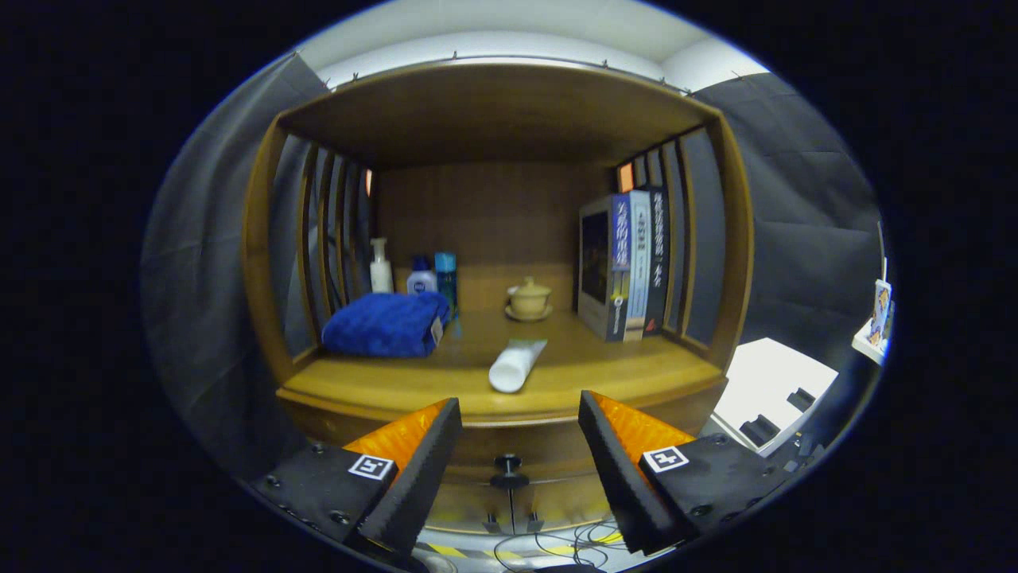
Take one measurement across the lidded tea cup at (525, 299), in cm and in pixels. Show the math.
Actual size ≈ 8.1 cm
Edges: (507, 299), (550, 299)
Size in pixels = 550 − 507 = 43 px
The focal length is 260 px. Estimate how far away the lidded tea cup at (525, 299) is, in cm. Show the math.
Distance = focal length × actual size / size in pixels = 260 × 8.1 / 43 = 49.0 cm
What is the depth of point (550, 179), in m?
0.516
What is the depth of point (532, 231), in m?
0.539
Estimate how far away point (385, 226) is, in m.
0.508
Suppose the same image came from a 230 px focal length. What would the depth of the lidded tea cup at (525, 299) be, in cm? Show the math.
Distance = focal length × actual size / size in pixels = 230 × 8.1 / 43 = 43.3 cm
